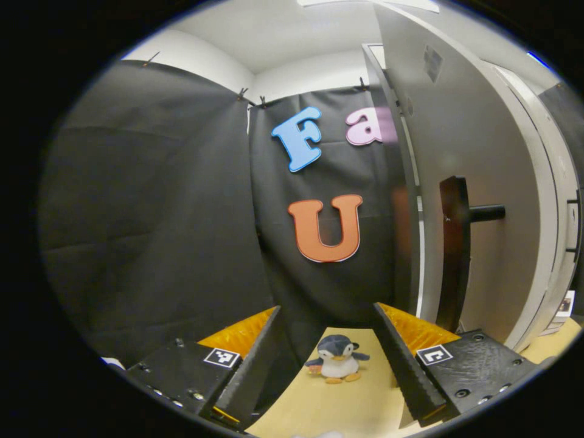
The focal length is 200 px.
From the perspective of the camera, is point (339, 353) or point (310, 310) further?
point (310, 310)

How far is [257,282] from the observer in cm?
80.5

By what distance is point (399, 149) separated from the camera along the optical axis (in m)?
0.258

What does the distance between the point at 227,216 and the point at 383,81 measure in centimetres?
71.2

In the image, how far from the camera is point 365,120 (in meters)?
0.710

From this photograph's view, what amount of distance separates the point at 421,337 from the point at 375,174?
75.6 cm

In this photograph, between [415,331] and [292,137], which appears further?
[292,137]

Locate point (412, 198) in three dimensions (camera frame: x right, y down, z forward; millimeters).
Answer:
(175, -36, 246)

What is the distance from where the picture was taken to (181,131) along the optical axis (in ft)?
1.927

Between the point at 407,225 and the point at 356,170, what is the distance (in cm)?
53.9

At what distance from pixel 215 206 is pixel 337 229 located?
1.662 feet

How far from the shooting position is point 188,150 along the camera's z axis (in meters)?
0.622

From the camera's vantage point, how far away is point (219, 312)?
2.074 ft

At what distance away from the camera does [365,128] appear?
70.5 centimetres

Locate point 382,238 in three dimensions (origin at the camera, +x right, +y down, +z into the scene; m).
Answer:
(0.360, 0.091, 0.717)

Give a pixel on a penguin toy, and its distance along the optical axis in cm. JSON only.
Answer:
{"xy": [336, 359], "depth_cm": 37.8}

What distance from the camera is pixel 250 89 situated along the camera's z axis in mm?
902

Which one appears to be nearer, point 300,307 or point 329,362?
point 329,362
